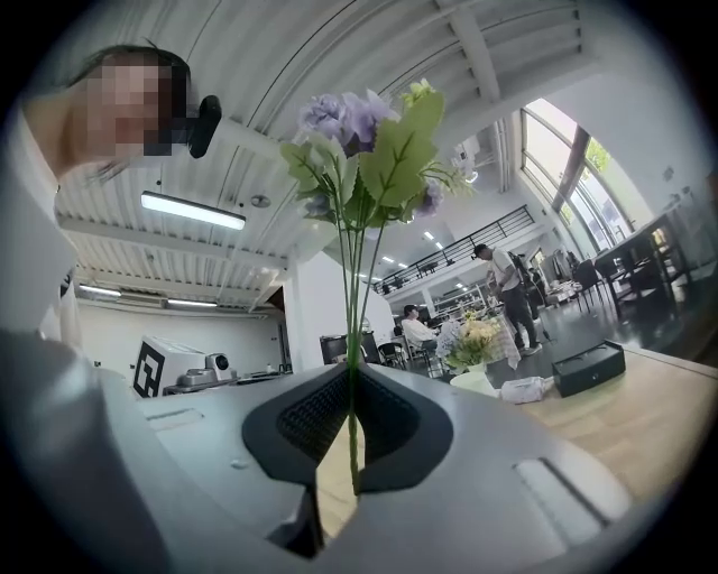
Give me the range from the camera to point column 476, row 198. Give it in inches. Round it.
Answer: roughly 211 inches
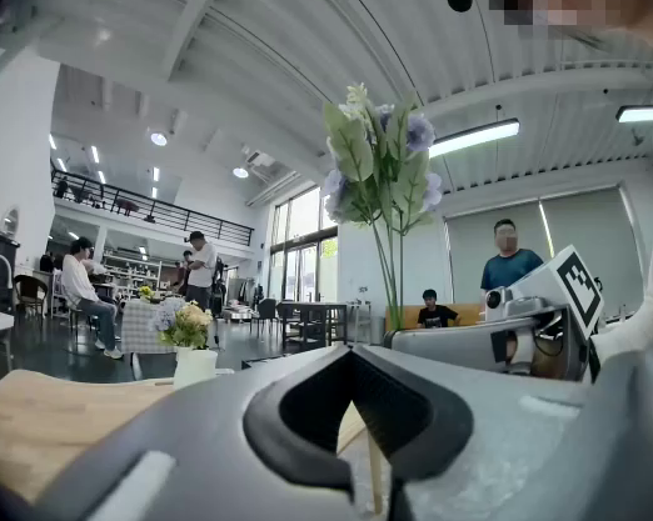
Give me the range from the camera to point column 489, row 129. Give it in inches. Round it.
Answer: roughly 44 inches
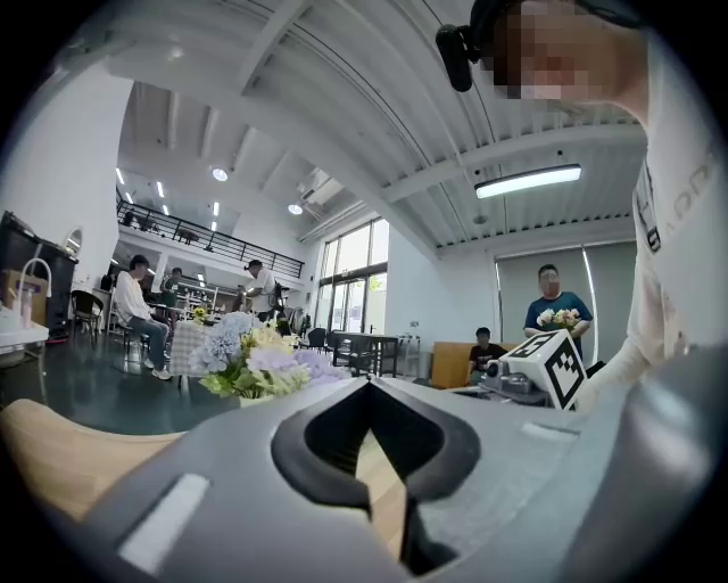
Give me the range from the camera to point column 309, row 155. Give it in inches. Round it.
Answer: roughly 52 inches
